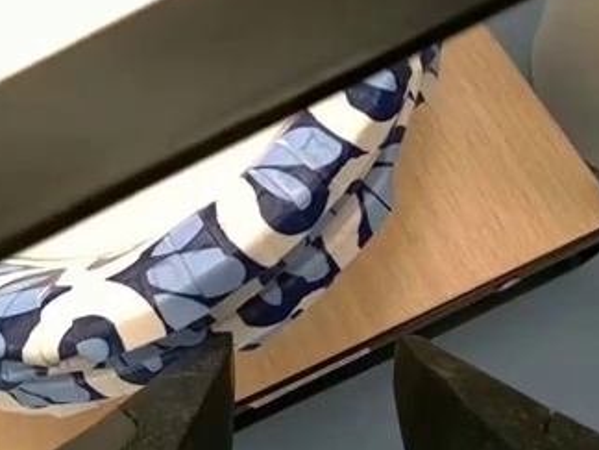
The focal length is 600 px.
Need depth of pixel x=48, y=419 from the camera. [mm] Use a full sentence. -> Pixel x=48, y=419 appears at a camera distance of 167 mm.
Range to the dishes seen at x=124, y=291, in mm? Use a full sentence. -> The camera is separated from the dishes seen at x=124, y=291 by 106 mm.
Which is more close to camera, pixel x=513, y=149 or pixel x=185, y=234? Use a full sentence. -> In the comparison between pixel x=513, y=149 and pixel x=185, y=234, the closer to the camera is pixel x=185, y=234.
